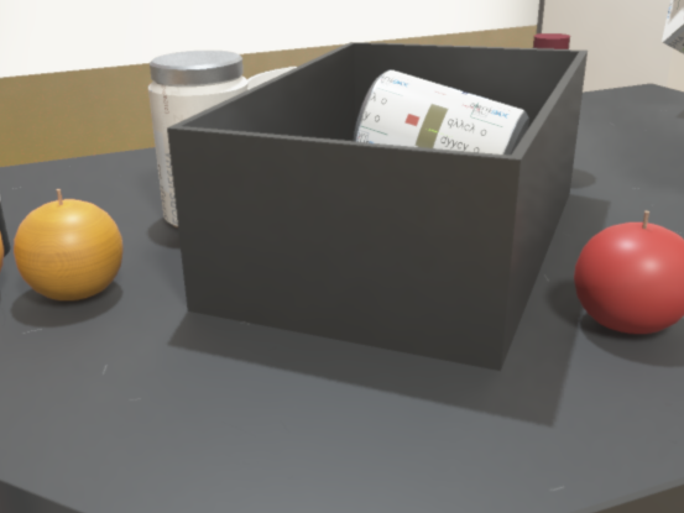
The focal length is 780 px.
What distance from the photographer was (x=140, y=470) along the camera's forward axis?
35.6 centimetres

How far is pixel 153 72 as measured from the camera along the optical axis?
1.895 ft

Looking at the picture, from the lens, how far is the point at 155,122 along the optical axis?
593 mm

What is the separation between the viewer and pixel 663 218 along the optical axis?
632mm

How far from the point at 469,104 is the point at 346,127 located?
0.178m

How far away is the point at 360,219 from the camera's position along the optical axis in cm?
42.6

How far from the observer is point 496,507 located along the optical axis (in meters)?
0.334

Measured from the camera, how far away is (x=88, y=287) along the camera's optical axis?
493 millimetres

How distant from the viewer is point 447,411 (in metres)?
0.398

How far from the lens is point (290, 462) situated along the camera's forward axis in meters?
0.360

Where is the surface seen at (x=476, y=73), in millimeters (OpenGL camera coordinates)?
(112, 153, -669)

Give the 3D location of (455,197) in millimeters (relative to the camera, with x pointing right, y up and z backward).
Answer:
(57, 30, -401)

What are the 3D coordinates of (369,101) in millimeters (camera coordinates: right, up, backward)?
(19, 109, -560)

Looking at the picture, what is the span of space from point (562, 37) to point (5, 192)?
1.686ft
